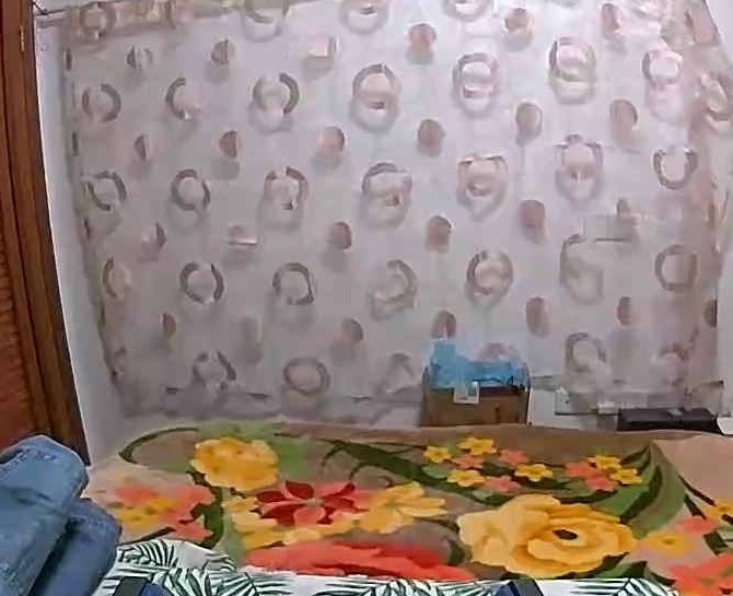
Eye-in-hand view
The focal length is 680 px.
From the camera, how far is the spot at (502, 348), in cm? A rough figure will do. Close to 217 cm.
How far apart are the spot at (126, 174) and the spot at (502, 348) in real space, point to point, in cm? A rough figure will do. About 133 cm apart.
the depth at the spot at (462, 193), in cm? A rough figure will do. Its depth is about 214 cm.
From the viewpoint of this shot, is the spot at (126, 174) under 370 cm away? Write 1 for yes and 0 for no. 1
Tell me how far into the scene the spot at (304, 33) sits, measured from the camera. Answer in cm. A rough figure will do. It's about 210 cm away.
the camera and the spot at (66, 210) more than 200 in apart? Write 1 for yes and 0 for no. 0
